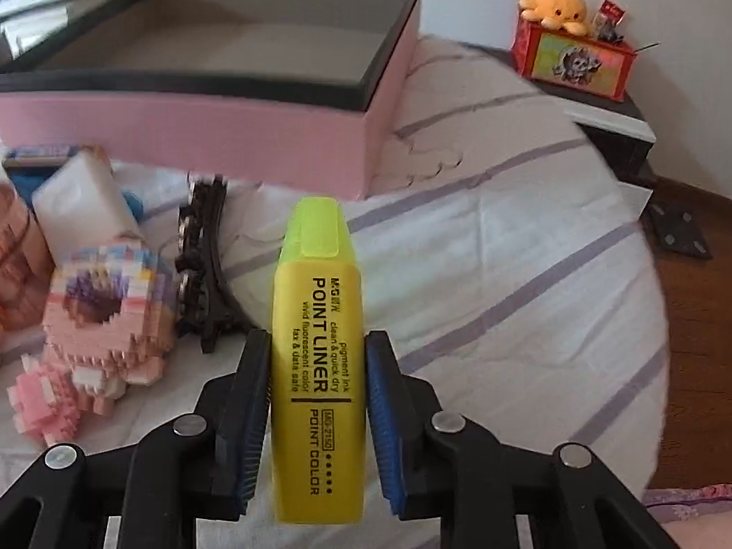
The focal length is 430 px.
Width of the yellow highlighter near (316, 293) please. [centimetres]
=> ~2.2 cm
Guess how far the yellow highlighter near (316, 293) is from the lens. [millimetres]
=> ~112 mm
